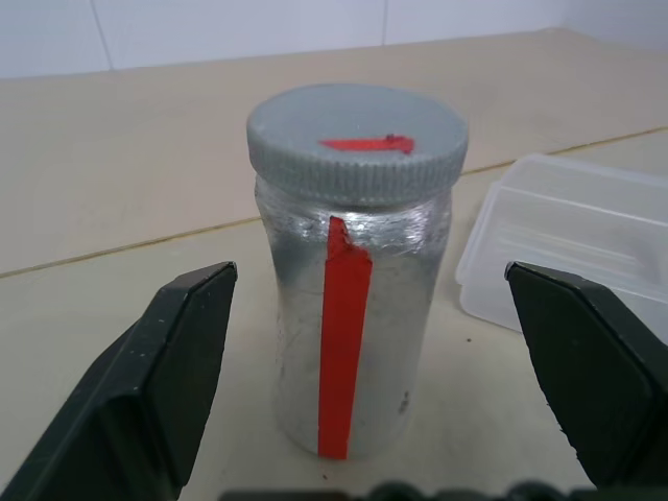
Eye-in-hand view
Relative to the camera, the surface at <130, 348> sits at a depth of 6.3 cm.
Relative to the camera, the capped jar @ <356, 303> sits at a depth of 8.6 cm.
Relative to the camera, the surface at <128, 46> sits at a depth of 50.5 cm.
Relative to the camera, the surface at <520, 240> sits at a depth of 23.8 cm.
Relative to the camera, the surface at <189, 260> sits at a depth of 22.1 cm.
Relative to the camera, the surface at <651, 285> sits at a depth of 21.2 cm.
